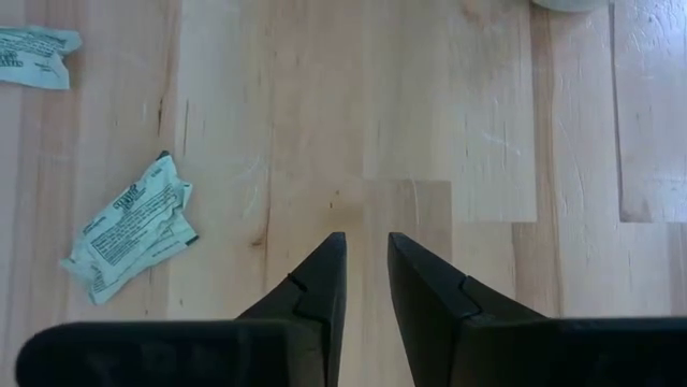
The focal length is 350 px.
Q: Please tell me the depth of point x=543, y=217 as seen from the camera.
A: About 17.3 cm
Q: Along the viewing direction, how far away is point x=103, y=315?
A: About 15.7 cm
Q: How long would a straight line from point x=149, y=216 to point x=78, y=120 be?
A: About 6.1 cm
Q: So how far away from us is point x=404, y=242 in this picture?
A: About 9.8 cm
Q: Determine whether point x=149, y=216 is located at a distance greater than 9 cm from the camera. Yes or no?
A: Yes
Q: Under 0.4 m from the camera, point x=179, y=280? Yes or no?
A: Yes
